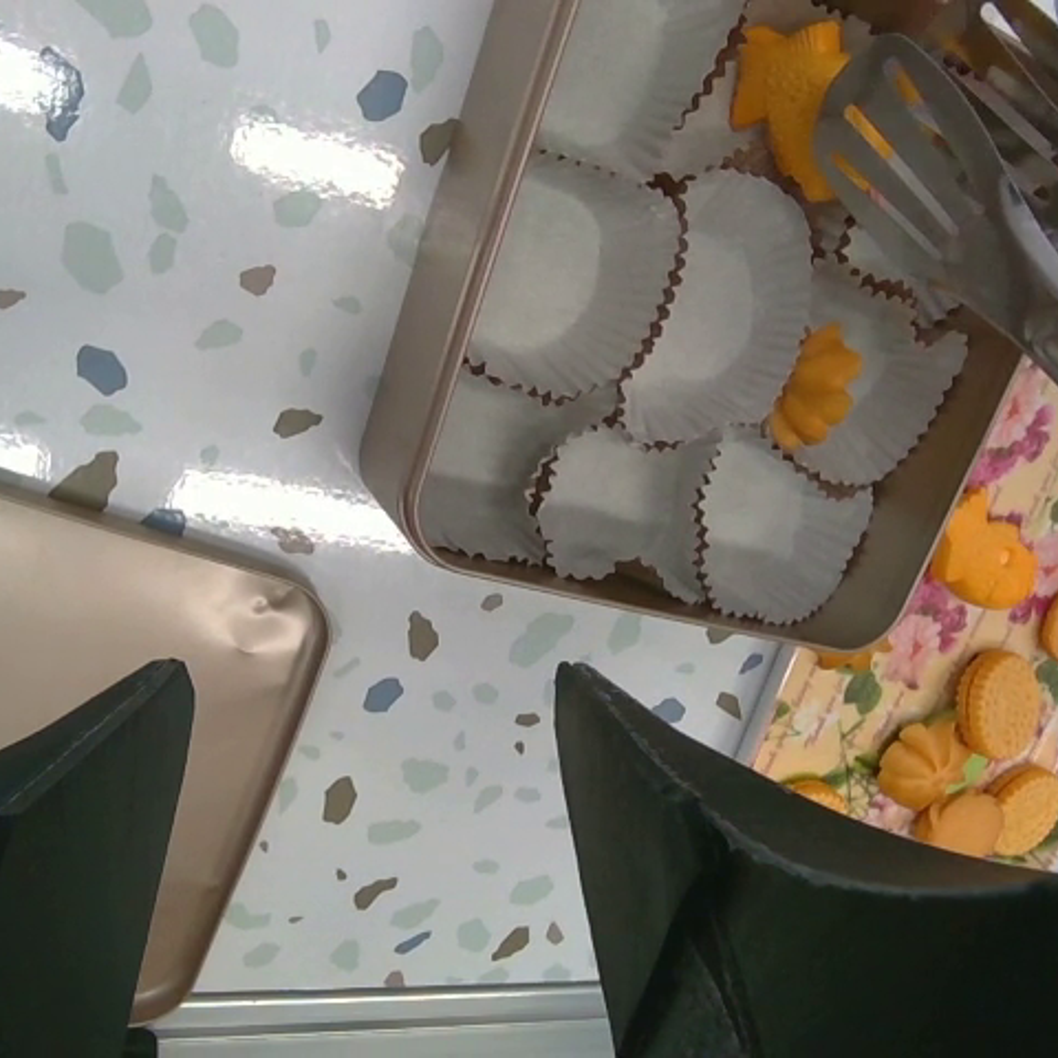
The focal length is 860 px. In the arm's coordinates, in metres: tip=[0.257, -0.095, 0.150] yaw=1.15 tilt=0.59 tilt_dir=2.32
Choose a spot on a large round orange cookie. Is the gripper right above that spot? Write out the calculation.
Large round orange cookie: at (999, 693)
Going straight down, the gripper lands at: (277, 485)
Error right in the picture ≈ 0.305 m
Error up in the picture ≈ -0.107 m
Picture right, in the arm's axes = (cos(yaw), sin(yaw)) = (cos(1.15), sin(1.15)) = (0.408, 0.913)
Picture up, in the arm's axes = (-sin(yaw), cos(yaw)) = (-0.913, 0.408)
Move = error right × picture right + error up × picture up = 0.305 × (0.408, 0.913) + (-0.107) × (-0.913, 0.408) = (0.222, 0.235) m
Goal = tip + move = (0.257, -0.095) + (0.222, 0.235) = (0.479, 0.140) m
Length of the move = √(0.222² + 0.235²) = 0.323 m
Lined up (within 0.02 m)? 0.323 ≥ 0.02, so no
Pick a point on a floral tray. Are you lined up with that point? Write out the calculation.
Floral tray: at (1043, 463)
Going straight down, the gripper lands at: (277, 485)
Error right in the picture ≈ 0.319 m
Error up in the picture ≈ -0.008 m, after correcting for the viewing angle (in raw pixels, the point is above the landing spot)
Picture right, in the arm's axes = (cos(yaw), sin(yaw)) = (cos(1.15), sin(1.15)) = (0.408, 0.913)
Picture up, in the arm's axes = (-sin(yaw), cos(yaw)) = (-0.913, 0.408)
Move = error right × picture right + error up × picture up = 0.319 × (0.408, 0.913) + (-0.008) × (-0.913, 0.408) = (0.137, 0.288) m
Goal = tip + move = (0.257, -0.095) + (0.137, 0.288) = (0.394, 0.193) m
Length of the move = √(0.137² + 0.288²) = 0.319 m
Lined up (within 0.02 m)? 0.319 ≥ 0.02, so no
